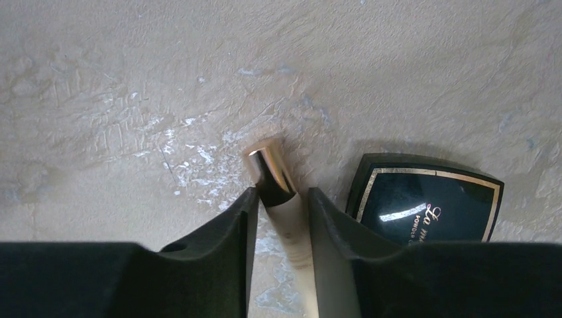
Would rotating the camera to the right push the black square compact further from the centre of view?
No

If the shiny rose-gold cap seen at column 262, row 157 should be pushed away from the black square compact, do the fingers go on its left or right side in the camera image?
Right

